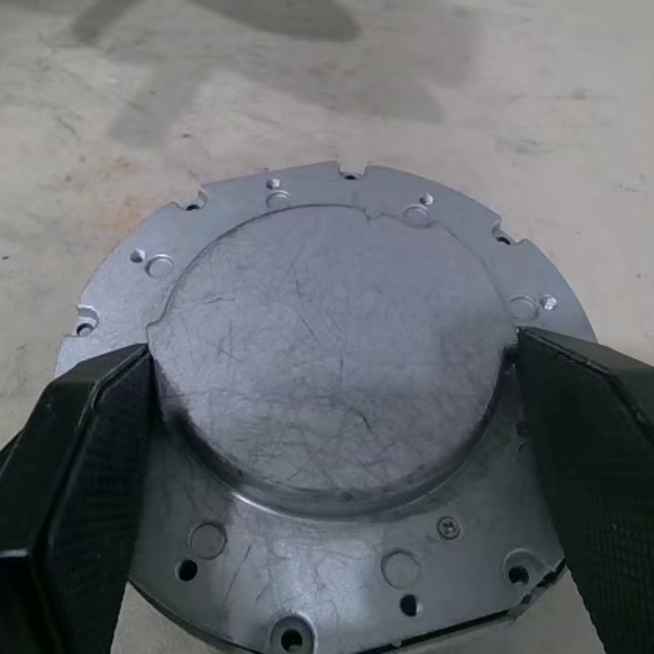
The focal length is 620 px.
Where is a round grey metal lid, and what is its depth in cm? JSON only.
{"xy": [342, 508], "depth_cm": 8.7}
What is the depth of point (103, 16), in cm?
21.4
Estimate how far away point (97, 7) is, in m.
0.217
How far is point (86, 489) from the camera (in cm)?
6.7
